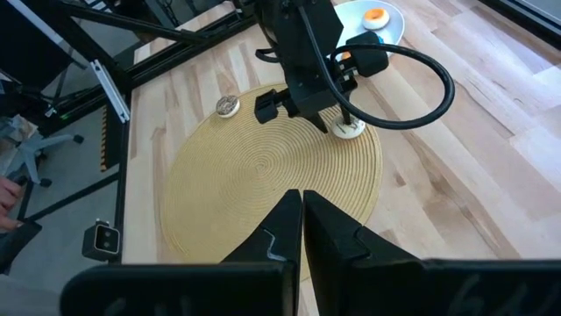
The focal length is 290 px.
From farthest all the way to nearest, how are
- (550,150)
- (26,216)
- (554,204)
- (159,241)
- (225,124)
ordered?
1. (26,216)
2. (225,124)
3. (159,241)
4. (550,150)
5. (554,204)

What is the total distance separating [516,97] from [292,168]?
1.044 feet

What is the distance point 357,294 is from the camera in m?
0.055

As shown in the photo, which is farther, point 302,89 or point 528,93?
point 528,93

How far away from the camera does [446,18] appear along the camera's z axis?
0.490m

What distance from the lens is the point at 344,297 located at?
6.1cm

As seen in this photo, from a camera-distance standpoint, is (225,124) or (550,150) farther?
(225,124)

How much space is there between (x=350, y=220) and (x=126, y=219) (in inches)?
20.77

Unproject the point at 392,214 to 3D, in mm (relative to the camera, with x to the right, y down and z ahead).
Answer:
(142, 72, 355)

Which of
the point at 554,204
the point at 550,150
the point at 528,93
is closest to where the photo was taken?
the point at 554,204

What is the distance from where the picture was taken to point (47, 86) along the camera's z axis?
3.025 metres

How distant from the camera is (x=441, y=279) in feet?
0.115

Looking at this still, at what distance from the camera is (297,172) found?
434mm

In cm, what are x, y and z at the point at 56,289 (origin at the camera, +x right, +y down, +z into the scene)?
(-123.8, 74.0, 157.6)

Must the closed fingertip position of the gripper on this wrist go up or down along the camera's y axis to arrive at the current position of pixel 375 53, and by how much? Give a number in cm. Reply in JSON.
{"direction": "up", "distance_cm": 14.0}

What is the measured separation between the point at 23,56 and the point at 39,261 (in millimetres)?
1997

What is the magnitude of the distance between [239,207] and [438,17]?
0.474 meters

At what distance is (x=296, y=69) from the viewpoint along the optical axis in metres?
0.332

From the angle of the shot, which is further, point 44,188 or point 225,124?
point 44,188

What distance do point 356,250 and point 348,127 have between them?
0.373 metres

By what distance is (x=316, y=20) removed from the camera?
0.863 feet

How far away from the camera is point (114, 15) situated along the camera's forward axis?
23.70 inches

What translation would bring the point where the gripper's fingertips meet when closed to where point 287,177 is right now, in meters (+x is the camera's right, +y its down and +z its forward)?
(0.002, 0.014, 0.326)

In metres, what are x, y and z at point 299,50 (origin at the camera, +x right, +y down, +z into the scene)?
(0.021, -0.105, 0.283)

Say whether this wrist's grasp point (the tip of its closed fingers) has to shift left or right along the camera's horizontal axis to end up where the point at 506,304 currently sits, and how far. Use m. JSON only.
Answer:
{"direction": "right", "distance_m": 0.019}

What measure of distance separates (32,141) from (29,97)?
6.676 feet

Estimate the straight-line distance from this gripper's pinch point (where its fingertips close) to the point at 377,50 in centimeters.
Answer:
28.8
